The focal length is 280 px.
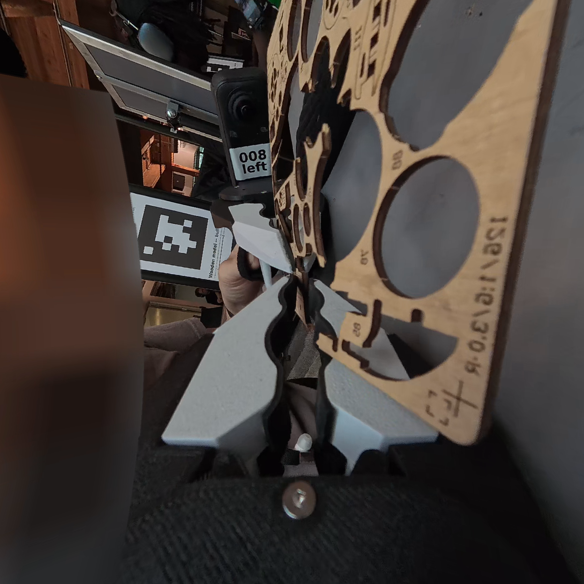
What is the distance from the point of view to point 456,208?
0.309 feet

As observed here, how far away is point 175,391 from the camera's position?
7.6 centimetres

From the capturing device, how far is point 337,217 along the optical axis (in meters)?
0.20

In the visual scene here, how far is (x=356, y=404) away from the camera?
0.07 metres

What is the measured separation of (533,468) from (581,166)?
68mm

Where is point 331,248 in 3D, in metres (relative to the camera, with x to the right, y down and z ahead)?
(0.029, -0.032, 0.206)

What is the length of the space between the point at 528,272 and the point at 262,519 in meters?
0.08

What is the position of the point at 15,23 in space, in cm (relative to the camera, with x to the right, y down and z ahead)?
(-314.3, -305.4, 351.3)

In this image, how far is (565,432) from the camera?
54 mm

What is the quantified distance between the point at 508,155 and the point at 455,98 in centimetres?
9.1

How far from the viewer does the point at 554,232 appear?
6.3 cm

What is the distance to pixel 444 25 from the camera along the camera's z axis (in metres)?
0.12

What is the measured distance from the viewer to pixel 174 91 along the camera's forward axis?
606 millimetres

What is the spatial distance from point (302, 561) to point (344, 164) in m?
0.22

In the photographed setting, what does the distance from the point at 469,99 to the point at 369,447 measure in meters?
0.12

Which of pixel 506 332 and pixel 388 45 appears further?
pixel 388 45

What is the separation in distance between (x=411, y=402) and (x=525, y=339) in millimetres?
34

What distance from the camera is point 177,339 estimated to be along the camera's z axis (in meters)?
0.38

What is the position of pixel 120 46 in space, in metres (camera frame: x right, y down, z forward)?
(-0.291, -0.419, 0.517)
